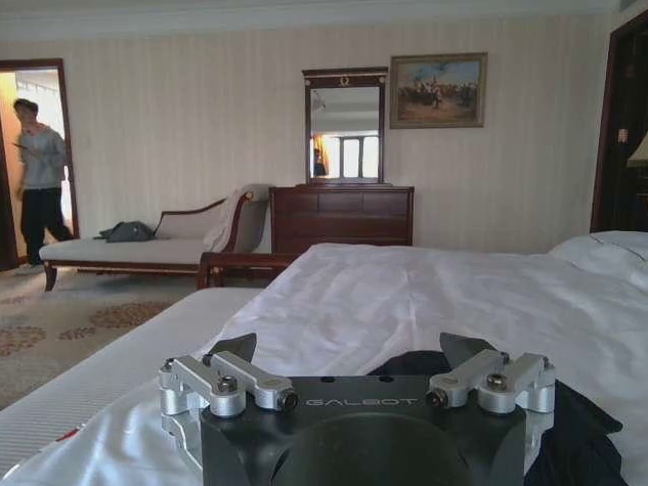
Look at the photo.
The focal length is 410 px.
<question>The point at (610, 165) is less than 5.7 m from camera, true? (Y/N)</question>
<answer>Y</answer>
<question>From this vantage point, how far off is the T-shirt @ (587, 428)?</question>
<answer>0.37 m</answer>
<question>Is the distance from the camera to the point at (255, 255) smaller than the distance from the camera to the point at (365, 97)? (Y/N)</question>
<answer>Y</answer>
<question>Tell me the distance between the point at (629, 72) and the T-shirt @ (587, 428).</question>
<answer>3.65 m</answer>
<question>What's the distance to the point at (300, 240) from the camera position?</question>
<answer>3.25 m</answer>
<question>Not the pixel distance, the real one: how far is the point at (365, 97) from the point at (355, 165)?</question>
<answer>0.57 m</answer>
